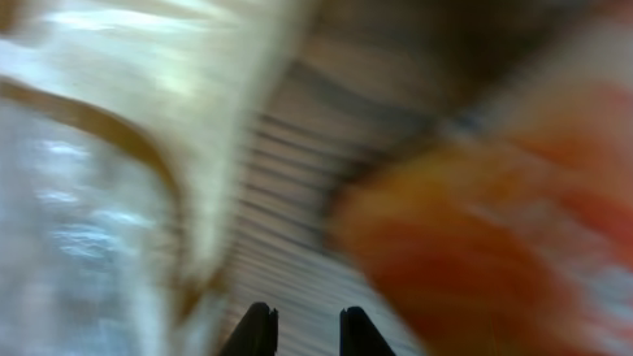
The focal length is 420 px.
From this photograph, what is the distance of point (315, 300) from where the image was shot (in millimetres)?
119

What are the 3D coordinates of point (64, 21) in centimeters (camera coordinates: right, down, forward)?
(-4.8, -3.0, 8.0)

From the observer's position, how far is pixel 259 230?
0.118 metres

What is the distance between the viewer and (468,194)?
0.301 ft

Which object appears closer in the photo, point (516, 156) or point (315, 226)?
point (516, 156)

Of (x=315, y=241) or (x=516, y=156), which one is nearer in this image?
(x=516, y=156)

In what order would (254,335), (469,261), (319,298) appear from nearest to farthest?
(254,335), (469,261), (319,298)

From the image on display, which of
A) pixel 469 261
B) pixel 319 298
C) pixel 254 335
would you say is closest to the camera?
pixel 254 335

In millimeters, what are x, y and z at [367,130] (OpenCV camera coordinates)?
(12, -11, 98)

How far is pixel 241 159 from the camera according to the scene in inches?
4.35

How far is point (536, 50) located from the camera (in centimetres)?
8.1

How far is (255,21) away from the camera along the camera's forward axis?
0.288ft

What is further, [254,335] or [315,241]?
[315,241]

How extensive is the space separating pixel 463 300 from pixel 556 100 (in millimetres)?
50

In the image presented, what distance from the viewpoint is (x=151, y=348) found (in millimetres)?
114

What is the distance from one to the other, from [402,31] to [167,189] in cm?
6.6

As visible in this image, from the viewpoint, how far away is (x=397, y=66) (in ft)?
0.299

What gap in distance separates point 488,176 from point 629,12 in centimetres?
3.8

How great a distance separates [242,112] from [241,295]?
58 millimetres

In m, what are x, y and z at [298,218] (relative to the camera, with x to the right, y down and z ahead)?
(-0.005, 0.011, 0.112)

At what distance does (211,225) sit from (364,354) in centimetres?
6.0

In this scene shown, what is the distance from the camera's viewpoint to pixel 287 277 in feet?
0.393

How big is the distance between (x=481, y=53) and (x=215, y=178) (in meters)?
0.069
